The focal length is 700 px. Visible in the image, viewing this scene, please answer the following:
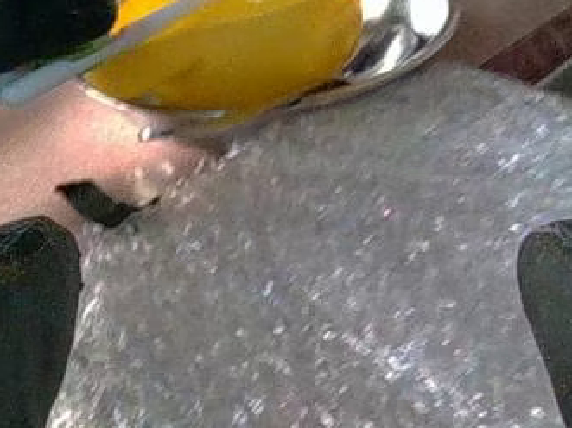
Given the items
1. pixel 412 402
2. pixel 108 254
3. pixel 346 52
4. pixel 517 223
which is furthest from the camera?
pixel 346 52

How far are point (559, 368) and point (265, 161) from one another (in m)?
0.14

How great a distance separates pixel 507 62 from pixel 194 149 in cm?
14.7

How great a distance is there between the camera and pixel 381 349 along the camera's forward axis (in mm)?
157

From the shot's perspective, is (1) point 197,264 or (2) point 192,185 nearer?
(1) point 197,264

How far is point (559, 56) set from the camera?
12.64 inches

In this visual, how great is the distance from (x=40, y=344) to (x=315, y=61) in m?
0.19

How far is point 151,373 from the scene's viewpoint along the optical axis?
0.17 metres

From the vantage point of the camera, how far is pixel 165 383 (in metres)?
0.17

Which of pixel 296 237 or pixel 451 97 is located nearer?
pixel 296 237

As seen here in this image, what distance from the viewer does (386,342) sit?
0.520 feet

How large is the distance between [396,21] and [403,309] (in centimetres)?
15.5

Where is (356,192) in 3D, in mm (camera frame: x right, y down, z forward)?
(20, -6, 200)

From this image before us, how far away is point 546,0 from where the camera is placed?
34.3cm

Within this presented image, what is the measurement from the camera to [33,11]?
19.1cm

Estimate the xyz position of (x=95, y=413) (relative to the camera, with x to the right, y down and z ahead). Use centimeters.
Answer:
(-4.6, 4.8, 16.7)

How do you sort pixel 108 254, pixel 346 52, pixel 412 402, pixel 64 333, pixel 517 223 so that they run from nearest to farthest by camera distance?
pixel 64 333, pixel 412 402, pixel 517 223, pixel 108 254, pixel 346 52

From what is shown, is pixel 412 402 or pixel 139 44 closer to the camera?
pixel 412 402

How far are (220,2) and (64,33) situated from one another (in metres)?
0.10

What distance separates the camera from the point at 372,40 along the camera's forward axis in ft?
0.91

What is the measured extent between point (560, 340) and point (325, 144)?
0.14 m

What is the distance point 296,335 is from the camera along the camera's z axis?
0.547ft

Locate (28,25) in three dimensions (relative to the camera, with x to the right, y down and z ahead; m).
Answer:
(-0.072, -0.053, 0.192)
